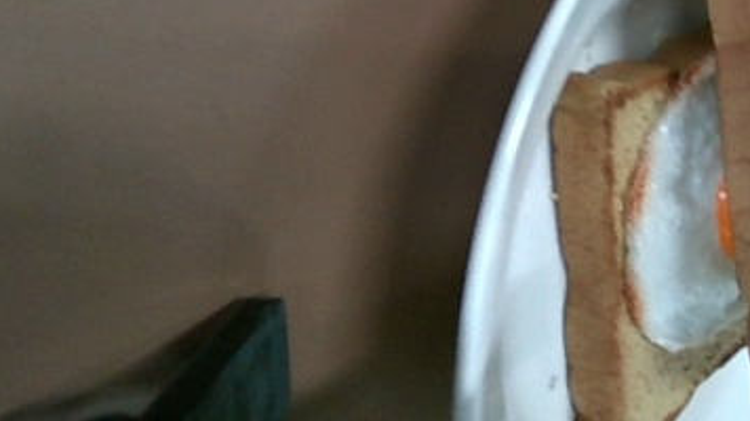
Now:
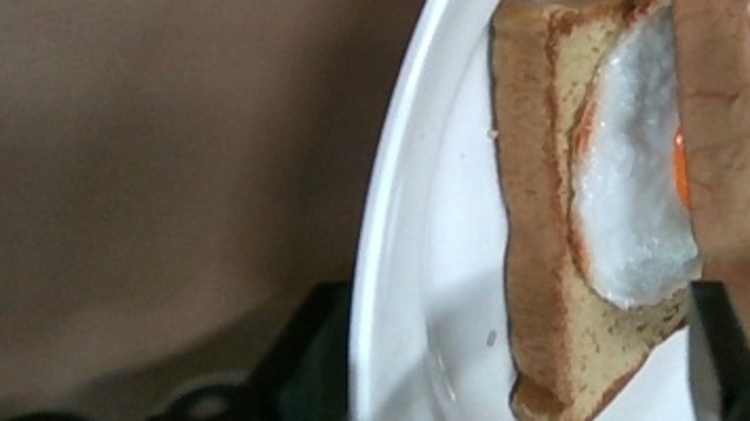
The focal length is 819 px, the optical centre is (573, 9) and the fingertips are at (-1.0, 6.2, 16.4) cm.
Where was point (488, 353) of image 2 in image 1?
[549, 395]
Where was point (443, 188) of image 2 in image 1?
[513, 250]
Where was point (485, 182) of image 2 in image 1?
[546, 240]
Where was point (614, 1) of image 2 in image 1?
[660, 72]
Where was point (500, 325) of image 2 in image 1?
[560, 370]
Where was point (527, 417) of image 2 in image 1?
out of view
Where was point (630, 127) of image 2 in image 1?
[678, 187]
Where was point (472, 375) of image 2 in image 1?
[536, 415]
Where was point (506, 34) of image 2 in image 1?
[566, 109]
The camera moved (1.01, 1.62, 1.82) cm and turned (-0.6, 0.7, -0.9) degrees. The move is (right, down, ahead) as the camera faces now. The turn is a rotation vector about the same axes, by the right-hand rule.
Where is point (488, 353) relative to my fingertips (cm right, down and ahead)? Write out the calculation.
Match in image 1: (549, 395)
Lens distortion: small
Corrected for the turn = (549, 395) rotated by (0.6, -0.7, 0.9) degrees = (533, 384)
Parallax in x = 533 − 488 = 45 px
Pixels from centre = 533 − 573 = -40 px
Depth = (focal length × move right − pixels from centre × move ahead) / parallax = (819 × 1.01 − (-40) × 1.82) / 45 = (827.19 − (-72.8)) / 45 = 899.99 / 45 = 20.0 cm
Right of the camera = (x − centre x) × depth / focal length = (488 − 573) × 20.0 / 819 = -2.1 cm
Down from the camera = (y − centre y) × depth / focal length = (353 − 9) × 20.0 / 819 = 8.4 cm
Offset = (right, down, depth) − fingertips = (-2.1, 8.4, 20.0) − (-1.0, 6.2, 16.4) = (-1.1, 2.2, 3.6) cm
Is that point where the fingertips would close? no
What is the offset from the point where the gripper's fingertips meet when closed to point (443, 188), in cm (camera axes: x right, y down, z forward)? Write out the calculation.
Match in image 1: (513, 250)
Lens distortion: small
Corrected for the turn = (513, 250) rotated by (0.6, -0.7, 0.9) degrees = (499, 240)
Parallax in x = 499 − 443 = 56 px
Pixels from centre = 499 − 573 = -74 px
Depth = (focal length × move right − pixels from centre × move ahead) / parallax = (819 × 1.01 − (-74) × 1.82) / 56 = (827.19 − (-134.68)) / 56 = 961.87 / 56 = 17.2 cm
Right of the camera = (x − centre x) × depth / focal length = (443 − 573) × 17.2 / 819 = -2.7 cm
Down from the camera = (y − centre y) × depth / focal length = (188 − 9) × 17.2 / 819 = 3.8 cm
Offset = (right, down, depth) − fingertips = (-2.7, 3.8, 17.2) − (-1.0, 6.2, 16.4) = (-1.7, -2.4, 0.8) cm
Is that point where the fingertips would close? no
